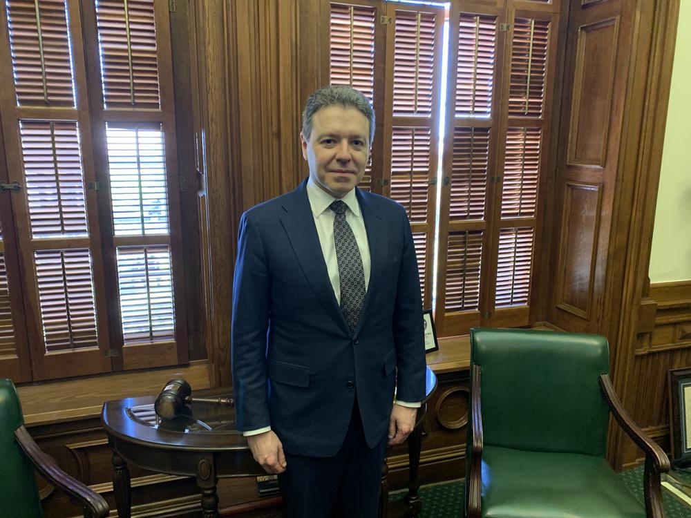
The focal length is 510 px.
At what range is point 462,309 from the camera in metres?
2.40

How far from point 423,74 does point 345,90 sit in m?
1.06

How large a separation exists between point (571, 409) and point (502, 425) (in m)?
0.25

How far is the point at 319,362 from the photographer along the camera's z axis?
1.19m

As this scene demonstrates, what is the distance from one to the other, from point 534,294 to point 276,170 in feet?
4.82

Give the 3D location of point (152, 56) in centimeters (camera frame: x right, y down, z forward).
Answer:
(-68, -72, 180)

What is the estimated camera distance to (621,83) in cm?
204

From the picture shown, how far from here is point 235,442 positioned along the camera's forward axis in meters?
1.42

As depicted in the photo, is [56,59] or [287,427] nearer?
[287,427]

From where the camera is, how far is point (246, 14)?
5.41 ft

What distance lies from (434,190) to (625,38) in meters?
0.94

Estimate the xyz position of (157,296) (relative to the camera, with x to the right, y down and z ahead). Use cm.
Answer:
(-73, 15, 197)

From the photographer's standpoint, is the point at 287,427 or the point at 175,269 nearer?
the point at 287,427

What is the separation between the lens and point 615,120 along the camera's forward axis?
2.09 metres

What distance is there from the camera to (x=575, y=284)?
2.36m

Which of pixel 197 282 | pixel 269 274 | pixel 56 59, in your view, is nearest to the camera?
pixel 269 274

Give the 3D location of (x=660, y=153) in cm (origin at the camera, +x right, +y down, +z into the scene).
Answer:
(131, -44, 211)

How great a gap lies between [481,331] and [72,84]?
1.68 metres

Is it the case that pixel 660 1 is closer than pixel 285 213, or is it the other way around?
pixel 285 213

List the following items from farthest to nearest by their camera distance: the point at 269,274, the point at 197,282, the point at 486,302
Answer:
the point at 486,302 > the point at 197,282 > the point at 269,274

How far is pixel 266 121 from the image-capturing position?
67.9 inches

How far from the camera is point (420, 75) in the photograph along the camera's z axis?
210cm

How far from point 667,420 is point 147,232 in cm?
257
